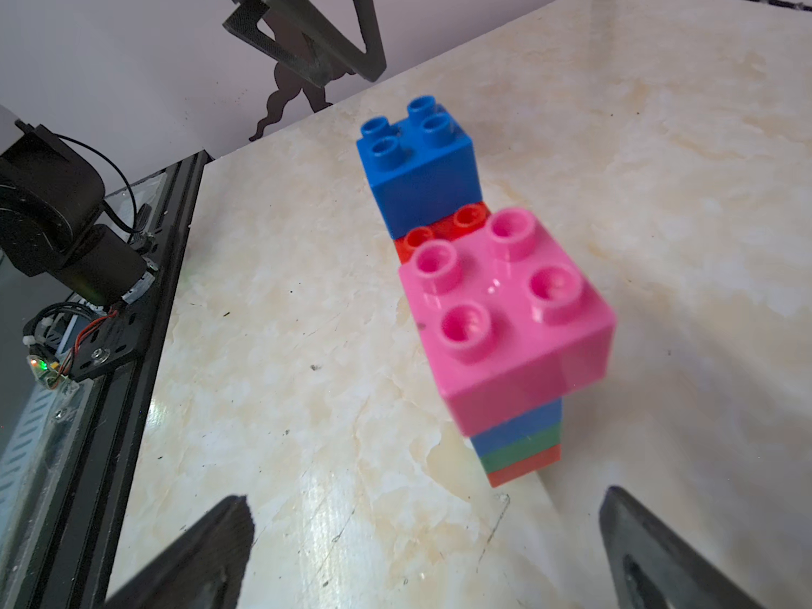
[request] For the fingertips to meet the pink brick at column 507, row 320, what sideways, vertical and forward/back shift is required?
[reply] Right by 0.5 inches / up by 2.3 inches / back by 0.3 inches.
[request] For the fingertips to meet the blue brick at column 418, row 161, what sideways, vertical and forward/back shift is required?
[reply] Left by 0.1 inches / up by 3.0 inches / forward by 1.8 inches.
